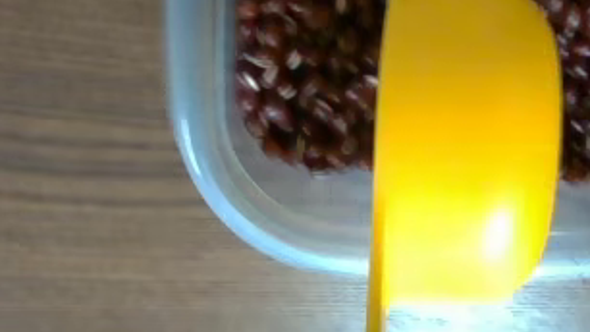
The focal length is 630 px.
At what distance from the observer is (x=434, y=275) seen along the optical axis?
0.104 metres

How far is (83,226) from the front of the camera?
22.3 centimetres

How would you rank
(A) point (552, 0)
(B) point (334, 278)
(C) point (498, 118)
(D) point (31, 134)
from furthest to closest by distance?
(B) point (334, 278)
(D) point (31, 134)
(A) point (552, 0)
(C) point (498, 118)

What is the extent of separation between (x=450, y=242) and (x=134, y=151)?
0.138 meters

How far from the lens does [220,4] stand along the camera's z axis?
13.2cm

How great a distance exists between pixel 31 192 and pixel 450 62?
162 millimetres

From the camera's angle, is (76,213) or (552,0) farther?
(76,213)

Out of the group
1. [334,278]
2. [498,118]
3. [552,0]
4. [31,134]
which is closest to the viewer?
[498,118]

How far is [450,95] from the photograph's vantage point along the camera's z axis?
0.330 ft

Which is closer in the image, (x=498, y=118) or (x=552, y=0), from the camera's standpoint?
(x=498, y=118)

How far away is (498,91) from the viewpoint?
101 mm

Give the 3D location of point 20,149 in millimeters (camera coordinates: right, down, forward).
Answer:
(-86, -5, 213)

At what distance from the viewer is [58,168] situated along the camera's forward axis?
8.49 inches

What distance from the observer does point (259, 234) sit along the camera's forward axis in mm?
144

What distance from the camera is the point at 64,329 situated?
0.236 meters

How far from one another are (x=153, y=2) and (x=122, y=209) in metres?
0.070

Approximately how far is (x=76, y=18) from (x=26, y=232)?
0.074 metres

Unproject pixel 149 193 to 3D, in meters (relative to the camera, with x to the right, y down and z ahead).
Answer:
(-0.048, 0.009, 0.220)

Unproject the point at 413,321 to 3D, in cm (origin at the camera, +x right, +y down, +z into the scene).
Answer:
(4.8, 6.1, 24.4)

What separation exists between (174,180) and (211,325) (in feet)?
0.191

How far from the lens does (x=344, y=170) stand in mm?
176

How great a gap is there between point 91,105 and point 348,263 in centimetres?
10.5

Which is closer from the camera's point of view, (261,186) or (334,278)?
(261,186)
